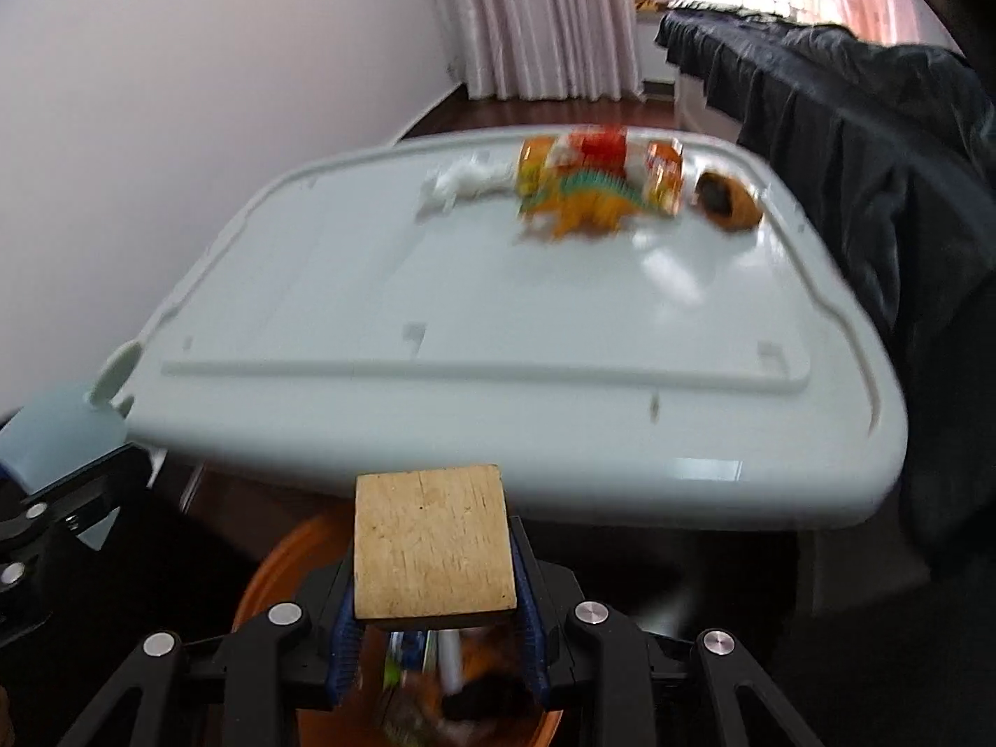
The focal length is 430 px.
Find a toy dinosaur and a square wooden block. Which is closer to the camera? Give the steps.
Toy dinosaur: pixel (584, 202), depth ≈ 27.5 cm
Square wooden block: pixel (432, 545), depth ≈ 9.4 cm
Comparison: 9.4 < 27.5
Answer: square wooden block
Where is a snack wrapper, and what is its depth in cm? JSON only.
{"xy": [597, 153], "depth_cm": 27.3}
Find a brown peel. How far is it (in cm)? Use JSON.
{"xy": [726, 198], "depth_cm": 24.7}
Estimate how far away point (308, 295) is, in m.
0.330
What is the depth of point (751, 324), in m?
0.215
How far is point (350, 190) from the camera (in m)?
0.436
